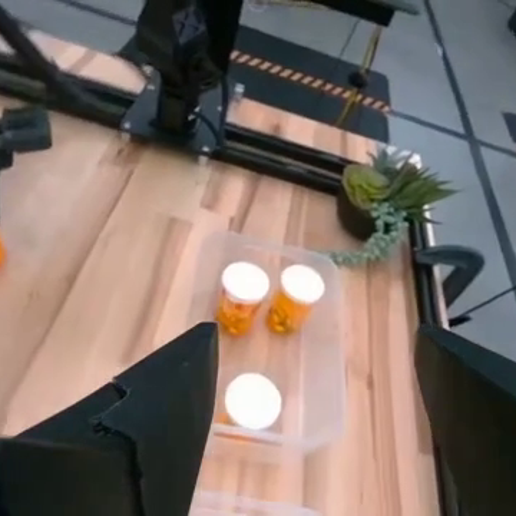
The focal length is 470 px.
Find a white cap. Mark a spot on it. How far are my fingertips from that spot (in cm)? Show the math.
Where the fingertips would meet: at (323, 340), depth ≈ 10.9 cm
White cap: at (251, 393), depth ≈ 37.0 cm
Ahead = object depth - fingertip depth = 37.0 - 10.9 = 26.1 cm
Right of the fingertips ≈ -3.2 cm
Down from the fingertips ≈ 8.7 cm
Distance = √(ahead² + right² + down²) = √(26.1² + (-3.2)² + 8.7²) = 27.7 cm
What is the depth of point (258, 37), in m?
2.838
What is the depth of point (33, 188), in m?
0.532
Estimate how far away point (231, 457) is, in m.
0.402
